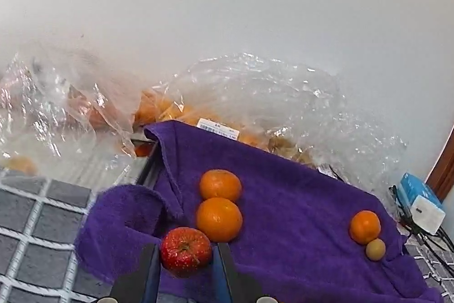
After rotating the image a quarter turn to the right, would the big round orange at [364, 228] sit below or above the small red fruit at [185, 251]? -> Below.
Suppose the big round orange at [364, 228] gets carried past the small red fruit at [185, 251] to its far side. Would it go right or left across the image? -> Left.
